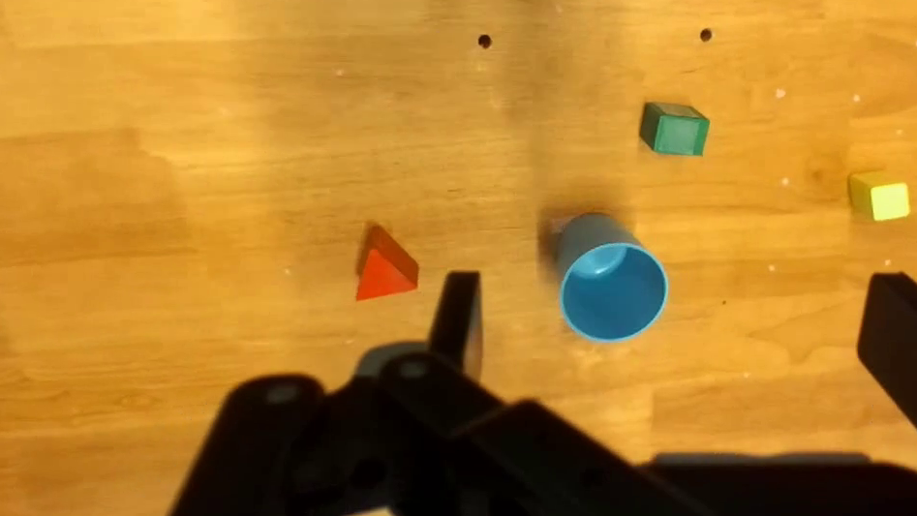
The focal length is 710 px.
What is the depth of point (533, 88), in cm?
53.9
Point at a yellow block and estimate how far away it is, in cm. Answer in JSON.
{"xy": [880, 197], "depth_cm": 58.0}
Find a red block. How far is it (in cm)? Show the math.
Location: (387, 265)
Edges: (357, 261), (417, 263)
Apparent size = sqrt((417 - 357)**2 + (263 - 261)**2) = 60 px
Real size ~ 4.9 cm
Depth = focal length * real size / apparent size = 710 * 4.9 / 60 = 58.0 cm
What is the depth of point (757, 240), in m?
0.61
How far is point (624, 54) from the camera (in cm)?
53.8
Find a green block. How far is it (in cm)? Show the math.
Location: (676, 131)
Edges: (640, 125), (707, 134)
Apparent size = sqrt((707 - 640)**2 + (134 - 125)**2) = 68 px
Real size ~ 5.4 cm
Depth = focal length * real size / apparent size = 710 * 5.4 / 68 = 56.4 cm
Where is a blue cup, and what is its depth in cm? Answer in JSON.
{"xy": [615, 292], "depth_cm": 58.6}
